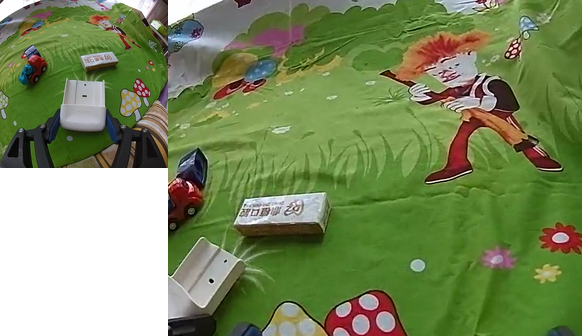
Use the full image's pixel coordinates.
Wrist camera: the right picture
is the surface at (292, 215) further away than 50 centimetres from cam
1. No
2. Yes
1.

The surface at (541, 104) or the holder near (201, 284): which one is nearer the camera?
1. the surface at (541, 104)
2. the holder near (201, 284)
2.

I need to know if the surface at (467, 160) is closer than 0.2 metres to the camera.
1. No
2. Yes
1.

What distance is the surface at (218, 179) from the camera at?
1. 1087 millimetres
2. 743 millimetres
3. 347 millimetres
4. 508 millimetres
3.

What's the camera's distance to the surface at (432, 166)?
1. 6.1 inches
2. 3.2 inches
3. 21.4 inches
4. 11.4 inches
4.

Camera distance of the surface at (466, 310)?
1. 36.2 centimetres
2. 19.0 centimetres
2.

